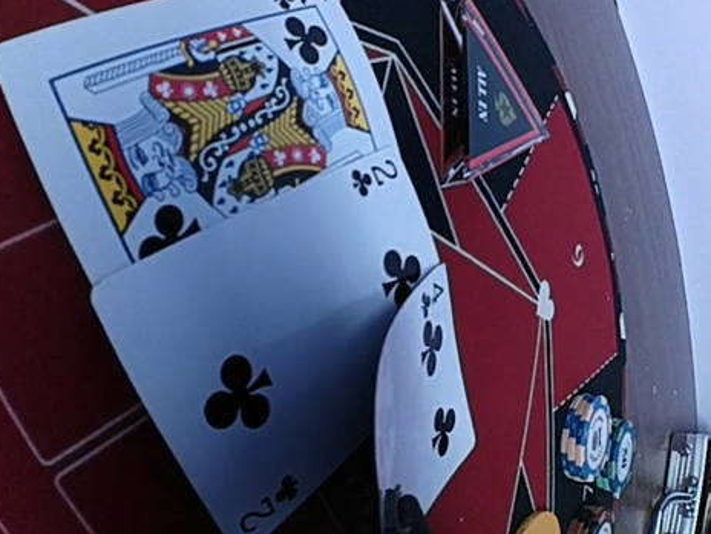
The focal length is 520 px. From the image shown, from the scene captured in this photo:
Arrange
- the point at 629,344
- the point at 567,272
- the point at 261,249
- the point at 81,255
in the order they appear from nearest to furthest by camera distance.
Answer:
the point at 81,255, the point at 261,249, the point at 567,272, the point at 629,344

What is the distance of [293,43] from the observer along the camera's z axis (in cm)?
11.0

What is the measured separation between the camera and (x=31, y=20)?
7.1 cm

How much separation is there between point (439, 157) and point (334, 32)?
0.050 m

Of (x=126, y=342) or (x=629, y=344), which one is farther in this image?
(x=629, y=344)

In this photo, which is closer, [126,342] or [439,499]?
[126,342]

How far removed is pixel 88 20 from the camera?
0.258 ft

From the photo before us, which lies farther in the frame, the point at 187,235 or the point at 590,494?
the point at 590,494

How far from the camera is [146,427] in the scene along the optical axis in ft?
0.278

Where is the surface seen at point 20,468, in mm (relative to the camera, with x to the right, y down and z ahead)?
(-54, 33, 68)

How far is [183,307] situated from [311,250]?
0.032m

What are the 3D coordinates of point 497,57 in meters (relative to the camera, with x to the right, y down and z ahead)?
(0.049, -0.072, 0.165)

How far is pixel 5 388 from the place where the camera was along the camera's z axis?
0.223 feet

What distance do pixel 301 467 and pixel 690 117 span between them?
45.1cm

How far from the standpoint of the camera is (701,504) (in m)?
0.340

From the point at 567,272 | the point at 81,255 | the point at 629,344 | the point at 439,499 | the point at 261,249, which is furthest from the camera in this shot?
the point at 629,344

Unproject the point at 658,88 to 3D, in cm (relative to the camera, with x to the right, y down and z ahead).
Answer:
(26.9, -15.6, 38.9)

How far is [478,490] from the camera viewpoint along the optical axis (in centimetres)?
15.6

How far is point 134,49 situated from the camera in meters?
0.085

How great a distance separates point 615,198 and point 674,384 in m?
0.219

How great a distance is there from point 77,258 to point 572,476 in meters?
0.209

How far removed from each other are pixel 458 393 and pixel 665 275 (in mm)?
318

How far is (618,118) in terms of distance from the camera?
0.308 meters
